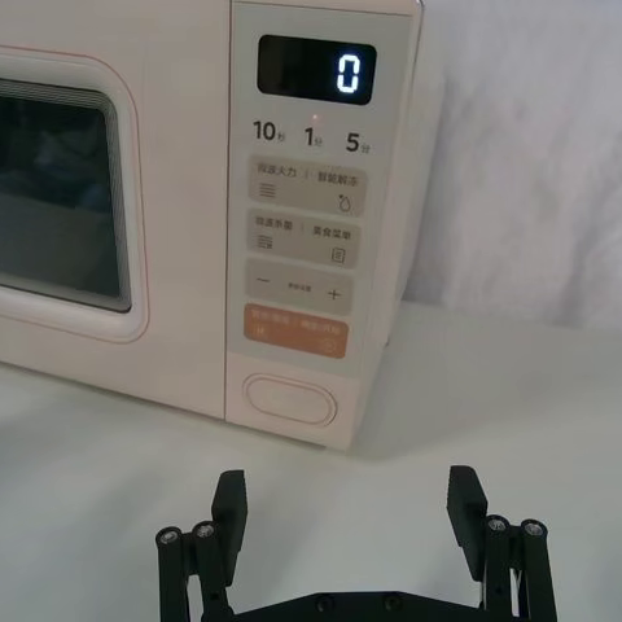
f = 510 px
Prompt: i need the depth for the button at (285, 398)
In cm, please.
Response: 29.8 cm

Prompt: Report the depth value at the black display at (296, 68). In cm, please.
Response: 22.1 cm

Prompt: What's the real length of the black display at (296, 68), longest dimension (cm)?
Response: 5.1 cm

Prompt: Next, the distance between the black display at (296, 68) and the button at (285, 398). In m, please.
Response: 0.174 m

